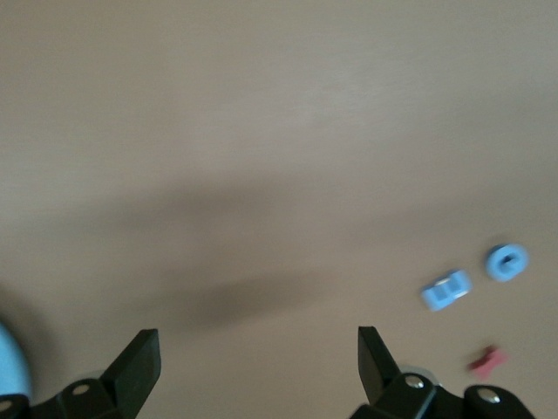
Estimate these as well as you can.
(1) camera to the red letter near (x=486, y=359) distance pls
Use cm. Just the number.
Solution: 31.8
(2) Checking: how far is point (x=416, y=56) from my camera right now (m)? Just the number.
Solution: 0.271
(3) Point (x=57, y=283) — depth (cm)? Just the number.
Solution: 29.3
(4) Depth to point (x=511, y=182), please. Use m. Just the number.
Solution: 0.292
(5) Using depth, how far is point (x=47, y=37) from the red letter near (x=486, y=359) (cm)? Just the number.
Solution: 46.9
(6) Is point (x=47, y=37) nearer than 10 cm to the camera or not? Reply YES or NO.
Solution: NO
